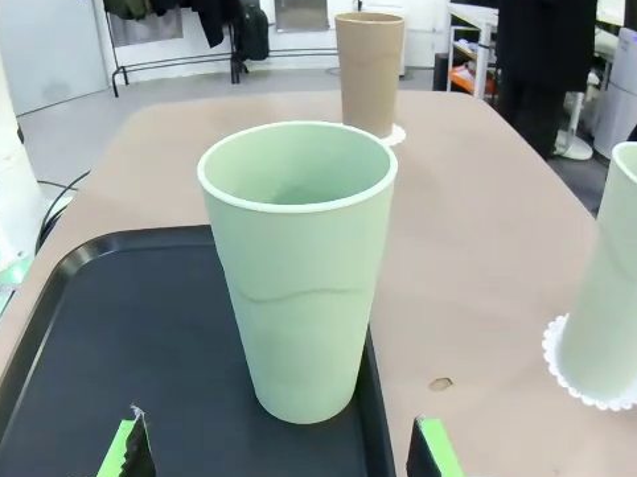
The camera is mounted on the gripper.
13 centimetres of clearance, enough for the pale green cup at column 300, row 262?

yes

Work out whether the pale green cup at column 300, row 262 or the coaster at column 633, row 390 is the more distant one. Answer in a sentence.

Checking the pale green cup at column 300, row 262 against the coaster at column 633, row 390, the farther from the camera turns out to be the coaster.

